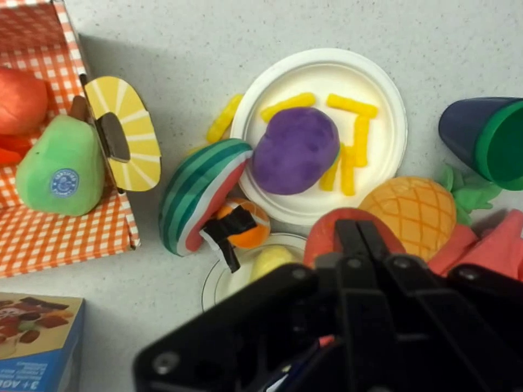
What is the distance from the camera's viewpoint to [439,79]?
393 mm

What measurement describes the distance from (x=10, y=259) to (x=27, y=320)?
0.102 meters

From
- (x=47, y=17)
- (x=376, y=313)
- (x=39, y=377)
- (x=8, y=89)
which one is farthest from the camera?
(x=39, y=377)

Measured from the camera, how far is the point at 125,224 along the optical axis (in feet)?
1.062

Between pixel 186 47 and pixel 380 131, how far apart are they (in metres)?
0.201

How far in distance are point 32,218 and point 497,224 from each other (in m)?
0.498

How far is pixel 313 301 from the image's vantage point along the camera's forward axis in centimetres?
12.0

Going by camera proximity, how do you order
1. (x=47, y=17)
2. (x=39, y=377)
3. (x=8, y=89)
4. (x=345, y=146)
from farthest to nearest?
(x=345, y=146)
(x=39, y=377)
(x=8, y=89)
(x=47, y=17)

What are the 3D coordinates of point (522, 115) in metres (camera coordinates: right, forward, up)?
(0.231, 0.346, 0.071)

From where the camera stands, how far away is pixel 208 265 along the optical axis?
43.5cm

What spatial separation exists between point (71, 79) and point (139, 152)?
0.123 m

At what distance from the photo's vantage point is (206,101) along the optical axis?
371mm

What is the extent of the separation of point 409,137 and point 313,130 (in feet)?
0.448

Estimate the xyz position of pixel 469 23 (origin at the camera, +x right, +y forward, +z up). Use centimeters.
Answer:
(19.9, 37.5, 16.6)

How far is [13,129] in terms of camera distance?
0.307 metres

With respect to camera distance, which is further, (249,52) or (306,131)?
(249,52)

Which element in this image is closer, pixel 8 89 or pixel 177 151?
pixel 8 89

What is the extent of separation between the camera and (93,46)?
0.341 m

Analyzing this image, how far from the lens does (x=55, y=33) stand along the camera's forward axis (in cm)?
30.2

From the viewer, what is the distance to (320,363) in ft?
0.289

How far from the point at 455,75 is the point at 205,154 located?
10.33 inches

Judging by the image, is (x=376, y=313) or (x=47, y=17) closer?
(x=376, y=313)

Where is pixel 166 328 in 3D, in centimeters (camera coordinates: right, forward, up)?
(-10.8, 45.8, -15.1)
